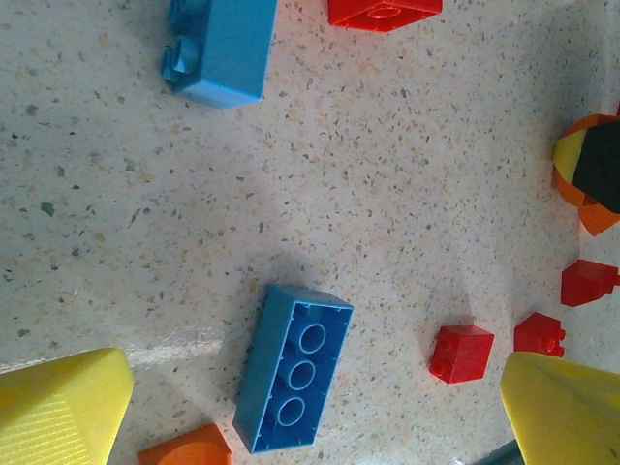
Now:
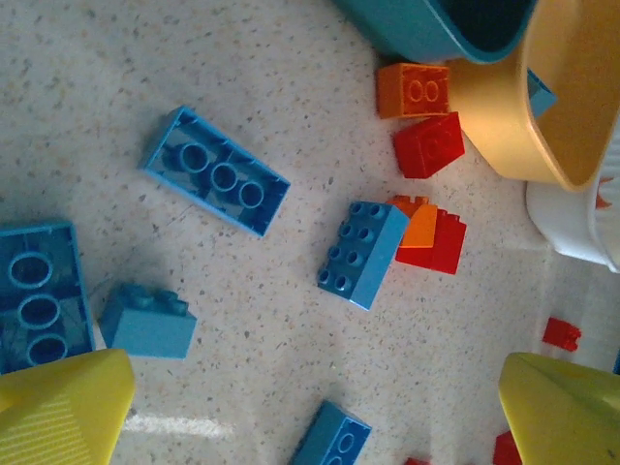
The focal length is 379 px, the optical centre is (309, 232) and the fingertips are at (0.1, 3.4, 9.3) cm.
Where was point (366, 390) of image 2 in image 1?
[343, 254]
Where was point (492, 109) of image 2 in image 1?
out of view
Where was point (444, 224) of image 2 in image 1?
out of view
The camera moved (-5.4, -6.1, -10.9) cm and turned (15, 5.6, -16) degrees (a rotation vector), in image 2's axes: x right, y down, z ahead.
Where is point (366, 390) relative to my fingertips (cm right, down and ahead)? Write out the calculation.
Match in image 1: (343, 254)
Lens distortion: small
Corrected for the turn = (343, 254) rotated by (-15, -5.6, 16) degrees = (285, 360)
Shift in x = 285 − 366 = -81 px
Pixels from centre = 285 − 309 = -24 px
Depth = (focal length × move right − pixels from centre × move ahead) ÷ shift = (379 × (-5.4) − (-24) × (-10.9)) ÷ (-81) = (-2046.6 − 261.6) ÷ (-81) = -2308.2 ÷ (-81) = 28.5 cm
Right of the camera = (x − centre x) × depth ÷ focal length = (366 − 309) × 28.5 ÷ 379 = 4.3 cm
Down from the camera = (y − centre y) × depth ÷ focal length = (390 − 232) × 28.5 ÷ 379 = 11.9 cm
Offset = (right, down, depth) − fingertips = (4.3, 11.9, 28.5) − (0.1, 3.4, 9.3) = (4.2, 8.5, 19.2) cm
Between the fingers? no
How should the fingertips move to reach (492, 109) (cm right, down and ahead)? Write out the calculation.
Match in image 1: out of view, so can't triangulate
Depth by eye ≈ 25.5 cm
Right of the camera = (x − centre x) × depth ÷ focal length = (492 − 309) × 25.5 ÷ 379 = 12.3 cm
Down from the camera = (y − centre y) × depth ÷ focal length = (109 − 232) × 25.5 ÷ 379 = -8.3 cm
Offset = (right, down, depth) − fingertips = (12.3, -8.3, 25.5) − (0.1, 3.4, 9.3) = (12.2, -11.7, 16.2) cm
Between the fingers? no
